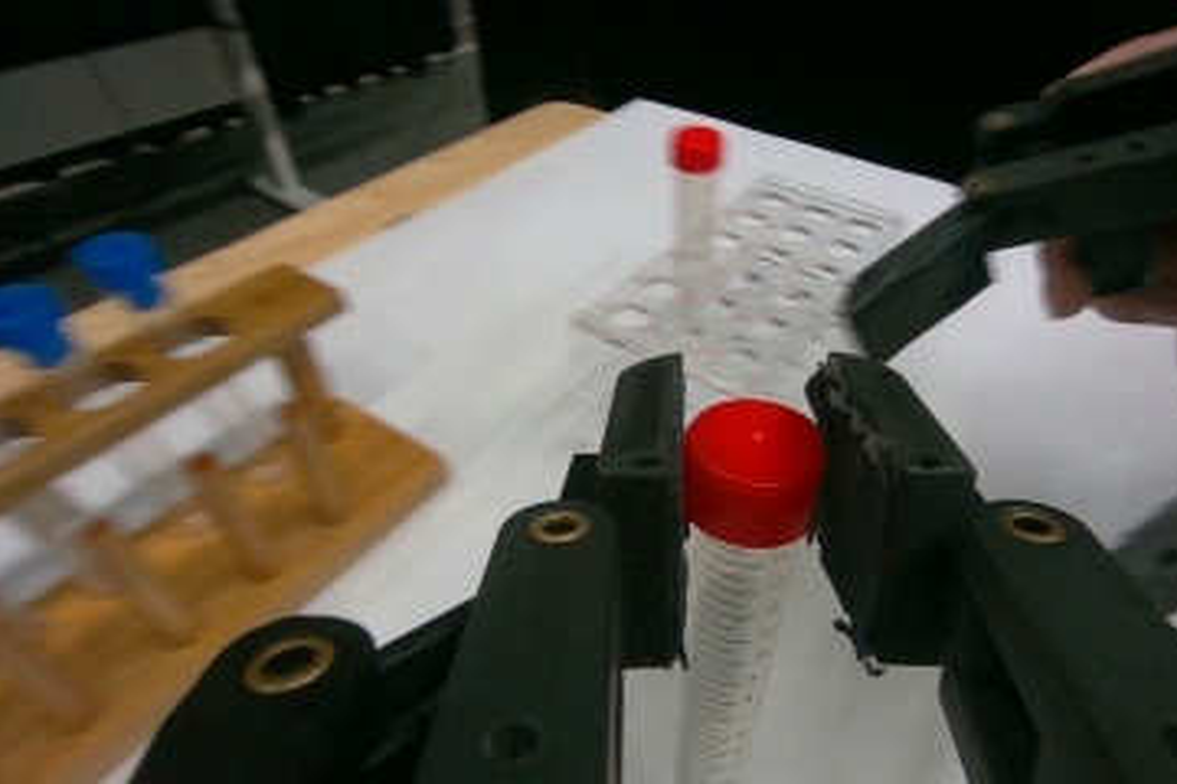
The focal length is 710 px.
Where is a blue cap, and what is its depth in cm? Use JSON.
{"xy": [116, 256], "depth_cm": 20.3}
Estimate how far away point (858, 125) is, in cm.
105.2
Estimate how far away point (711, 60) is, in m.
1.23
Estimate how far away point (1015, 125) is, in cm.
18.1
